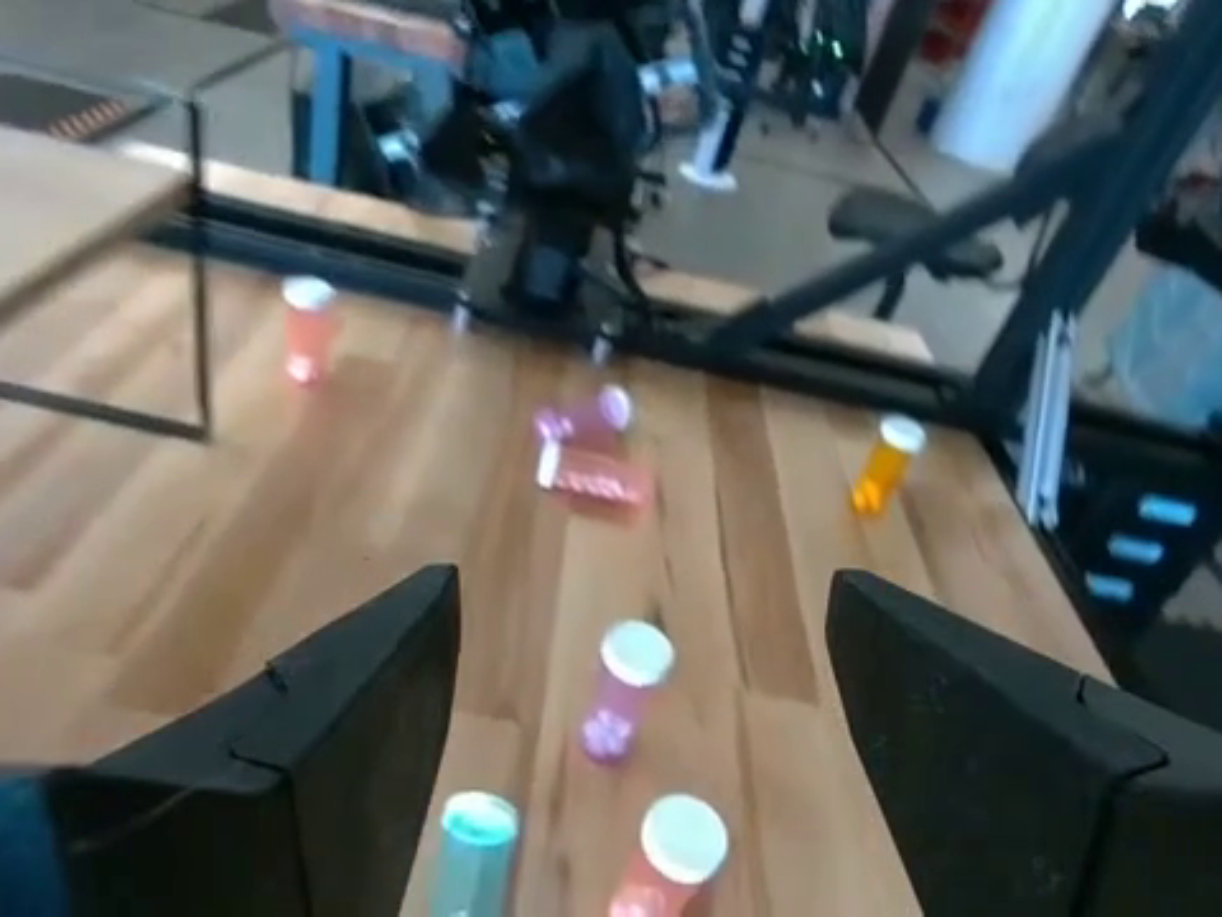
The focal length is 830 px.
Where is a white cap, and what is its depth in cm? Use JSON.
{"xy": [686, 831], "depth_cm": 25.9}
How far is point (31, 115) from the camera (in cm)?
283.5
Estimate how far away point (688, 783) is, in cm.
34.6
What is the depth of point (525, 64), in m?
0.410
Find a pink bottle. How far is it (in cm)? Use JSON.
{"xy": [311, 322], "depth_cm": 49.0}
